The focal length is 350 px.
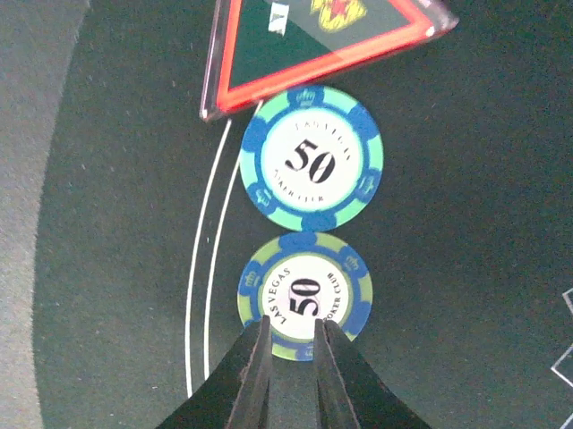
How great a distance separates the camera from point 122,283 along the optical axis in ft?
0.334

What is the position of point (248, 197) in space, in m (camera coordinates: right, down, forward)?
(-0.010, -0.005, 0.100)

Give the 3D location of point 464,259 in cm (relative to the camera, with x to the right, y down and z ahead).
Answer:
(5.6, 1.4, 10.7)

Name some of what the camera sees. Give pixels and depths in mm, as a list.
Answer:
- red-rimmed triangular marker (313, 45): 91 mm
- round black mat (466, 268): 107 mm

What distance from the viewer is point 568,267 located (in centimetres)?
11.0

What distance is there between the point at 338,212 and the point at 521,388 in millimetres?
87

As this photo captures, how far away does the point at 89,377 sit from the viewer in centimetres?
10.5

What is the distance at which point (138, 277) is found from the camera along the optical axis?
102 mm

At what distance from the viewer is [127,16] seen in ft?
0.301

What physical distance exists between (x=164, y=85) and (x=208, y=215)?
0.123 ft

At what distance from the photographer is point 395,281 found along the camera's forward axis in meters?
0.107

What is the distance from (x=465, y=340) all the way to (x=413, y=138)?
6.6 cm

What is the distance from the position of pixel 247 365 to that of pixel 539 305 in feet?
0.326

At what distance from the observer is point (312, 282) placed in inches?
4.06

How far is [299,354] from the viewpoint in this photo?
106mm
